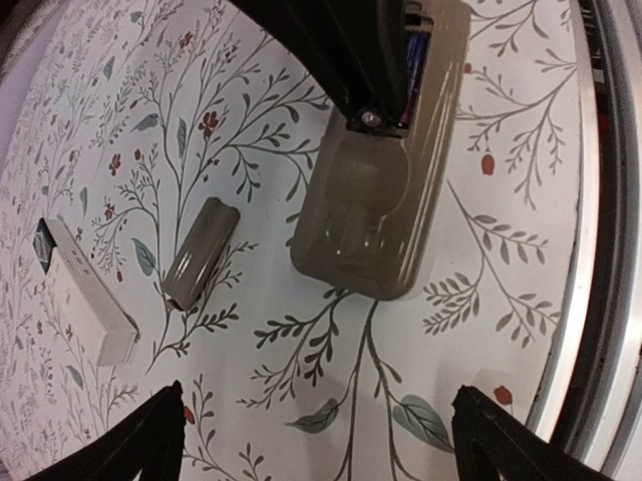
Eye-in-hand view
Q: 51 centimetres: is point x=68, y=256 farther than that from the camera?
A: No
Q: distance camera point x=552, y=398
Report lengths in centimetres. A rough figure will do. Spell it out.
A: Ten centimetres
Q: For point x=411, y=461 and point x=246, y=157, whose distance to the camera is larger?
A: Point x=246, y=157
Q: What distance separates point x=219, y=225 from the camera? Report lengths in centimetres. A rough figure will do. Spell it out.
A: Sixteen centimetres
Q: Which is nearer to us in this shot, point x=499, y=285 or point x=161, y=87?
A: Point x=499, y=285
